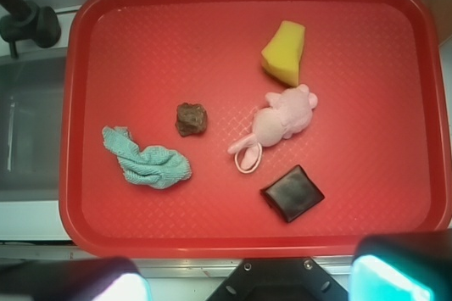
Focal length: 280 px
Operator: Is the yellow wedge sponge seen at (285, 52)'s width bigger than 2 centimetres?
Robot: yes
Operator: Before the grasp: does the glossy black block seen at (292, 192) fit within a 9 centimetres grip aperture?
Robot: yes
Operator: How long is the yellow wedge sponge seen at (285, 52) physically? Give it in cm. Just the number.
Robot: 5.9
Operator: From the yellow wedge sponge seen at (285, 52), how far is the red plastic tray seen at (248, 232)? Give it in cm. Just the number.
Robot: 18.2
Operator: How far apart are the pink plush toy seen at (281, 118) and the brown lumpy ball seen at (191, 118) in real space, point to point? Give it in cm. Just the number.
Robot: 8.6
Operator: Not the length, the width: how wide is the brown lumpy ball seen at (191, 118)? Give it in cm. Just the number.
Robot: 2.9
